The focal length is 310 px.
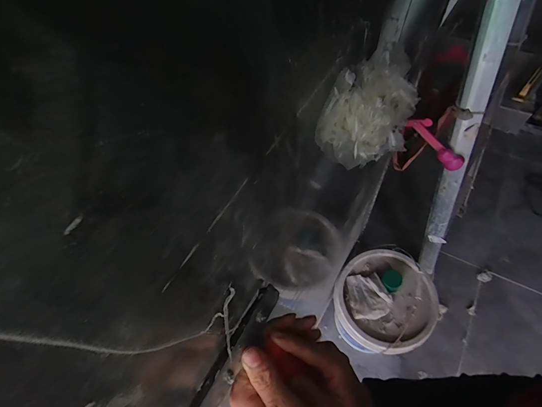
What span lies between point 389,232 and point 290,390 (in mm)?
1599

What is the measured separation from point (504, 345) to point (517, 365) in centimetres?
8.3

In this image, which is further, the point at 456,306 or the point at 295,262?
the point at 456,306

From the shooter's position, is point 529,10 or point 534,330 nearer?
point 529,10

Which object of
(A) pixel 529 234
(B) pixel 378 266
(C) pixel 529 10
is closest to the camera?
(C) pixel 529 10

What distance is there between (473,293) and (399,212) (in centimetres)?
53.4

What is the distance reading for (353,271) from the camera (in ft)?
3.806

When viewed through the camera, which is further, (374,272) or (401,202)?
(401,202)

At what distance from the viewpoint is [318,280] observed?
118.9 cm

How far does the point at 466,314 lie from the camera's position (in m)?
1.386

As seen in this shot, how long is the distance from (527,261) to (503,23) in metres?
1.339

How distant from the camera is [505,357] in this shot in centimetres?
125.9

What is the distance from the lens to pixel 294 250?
1200 millimetres

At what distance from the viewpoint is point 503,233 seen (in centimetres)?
153.8

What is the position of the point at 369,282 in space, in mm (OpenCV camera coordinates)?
(371, 295, 1120)

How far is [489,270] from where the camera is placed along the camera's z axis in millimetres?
1467

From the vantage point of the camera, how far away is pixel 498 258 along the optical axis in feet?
4.885

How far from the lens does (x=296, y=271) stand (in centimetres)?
118.6

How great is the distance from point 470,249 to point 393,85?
1.684 meters

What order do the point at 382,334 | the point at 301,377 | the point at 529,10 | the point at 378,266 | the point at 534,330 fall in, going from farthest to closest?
the point at 534,330 → the point at 378,266 → the point at 382,334 → the point at 529,10 → the point at 301,377

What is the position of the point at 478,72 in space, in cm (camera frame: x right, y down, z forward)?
(49.5, -30.9, 69.9)

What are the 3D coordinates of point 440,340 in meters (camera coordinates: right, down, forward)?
(0.763, 0.611, 1.326)

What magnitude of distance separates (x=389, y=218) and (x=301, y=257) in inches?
30.59
